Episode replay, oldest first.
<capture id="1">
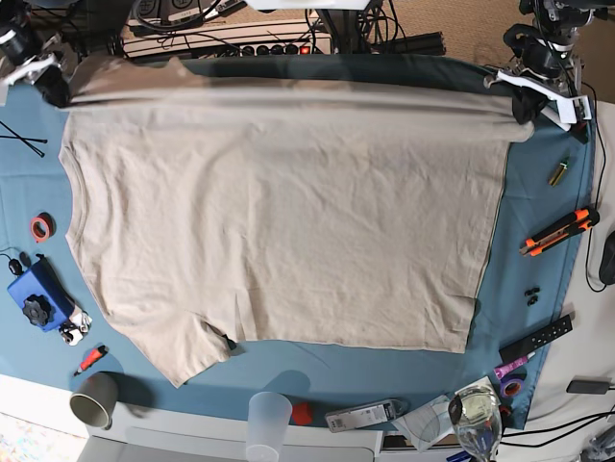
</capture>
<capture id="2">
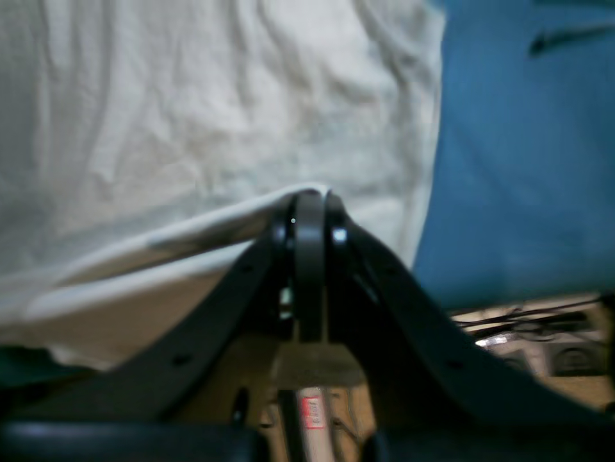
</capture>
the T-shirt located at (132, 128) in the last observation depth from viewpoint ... 10 inches
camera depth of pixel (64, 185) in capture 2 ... 11 inches
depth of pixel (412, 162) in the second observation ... 7 inches
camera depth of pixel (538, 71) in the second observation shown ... 6 inches
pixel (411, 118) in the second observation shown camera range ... 7 inches
